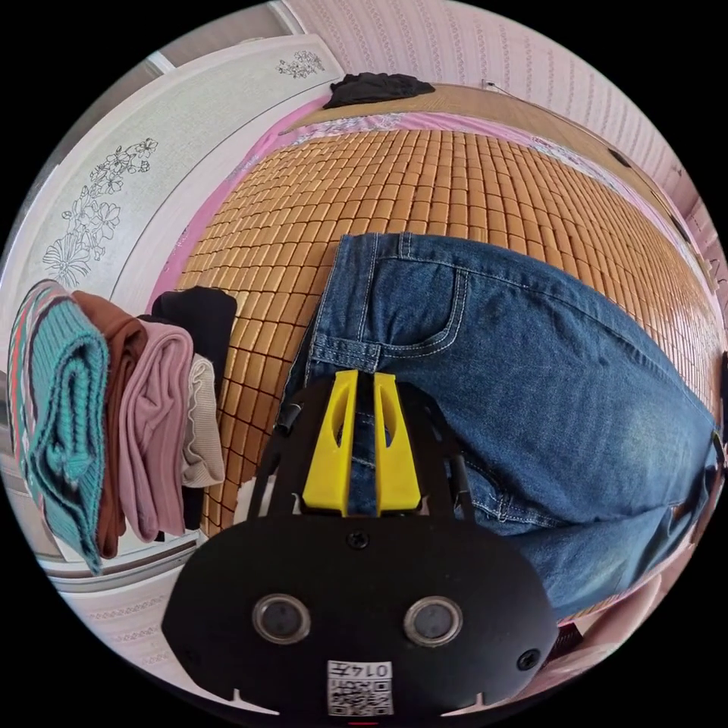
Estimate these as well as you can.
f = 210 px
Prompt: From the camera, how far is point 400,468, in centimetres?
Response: around 7.1 cm

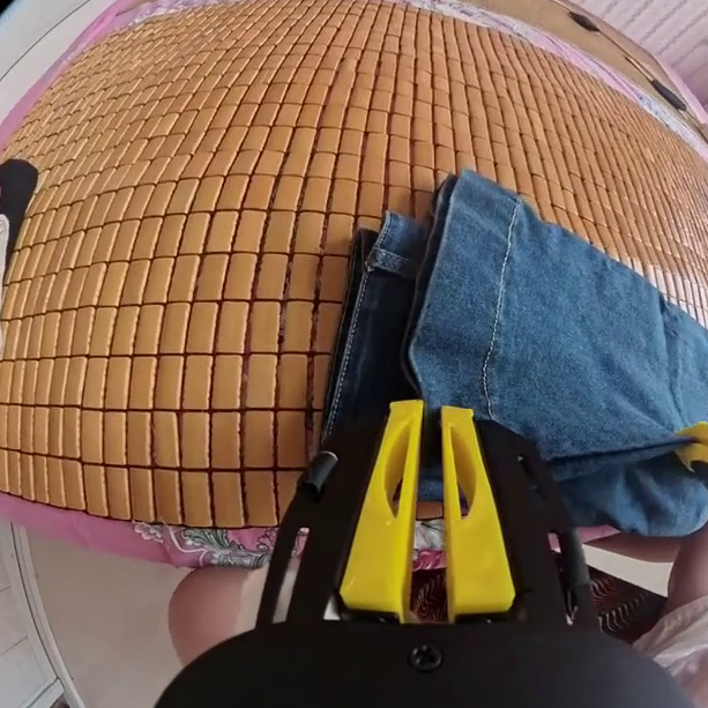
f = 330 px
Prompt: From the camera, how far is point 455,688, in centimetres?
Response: around 3.1 cm

